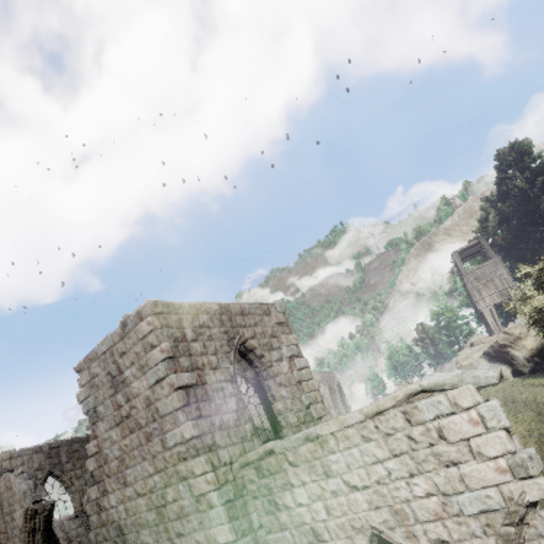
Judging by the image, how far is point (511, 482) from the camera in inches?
305

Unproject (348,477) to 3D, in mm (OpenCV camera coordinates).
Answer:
(1564, 4313, 9331)

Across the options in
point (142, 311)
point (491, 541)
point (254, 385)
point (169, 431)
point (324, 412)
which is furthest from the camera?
point (254, 385)

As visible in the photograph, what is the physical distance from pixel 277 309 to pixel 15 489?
12.6m

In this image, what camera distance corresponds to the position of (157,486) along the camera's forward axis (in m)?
11.1

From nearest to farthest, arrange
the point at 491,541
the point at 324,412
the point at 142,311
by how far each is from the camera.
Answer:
the point at 491,541 < the point at 142,311 < the point at 324,412

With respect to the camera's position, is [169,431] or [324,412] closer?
[169,431]

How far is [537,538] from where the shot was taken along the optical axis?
33.3 ft

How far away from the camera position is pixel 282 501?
1020 cm

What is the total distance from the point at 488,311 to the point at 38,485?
41.2m

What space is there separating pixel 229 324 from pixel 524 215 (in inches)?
1597

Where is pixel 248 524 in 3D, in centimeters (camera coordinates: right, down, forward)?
(-54, 600, 1017)

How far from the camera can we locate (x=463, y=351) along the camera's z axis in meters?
39.9

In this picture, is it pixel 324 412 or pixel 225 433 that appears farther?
pixel 324 412

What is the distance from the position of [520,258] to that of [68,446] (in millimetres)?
51915

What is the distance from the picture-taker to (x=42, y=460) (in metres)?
19.3

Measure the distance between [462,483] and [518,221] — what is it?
4236 cm

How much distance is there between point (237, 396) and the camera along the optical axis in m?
12.3

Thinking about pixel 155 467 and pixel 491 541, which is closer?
pixel 491 541

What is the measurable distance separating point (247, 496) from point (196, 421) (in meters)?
2.22

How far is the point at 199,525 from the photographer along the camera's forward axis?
10.2 meters

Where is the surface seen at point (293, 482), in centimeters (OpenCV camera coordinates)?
(48, 483, 1007)

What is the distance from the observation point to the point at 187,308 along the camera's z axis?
1277 cm
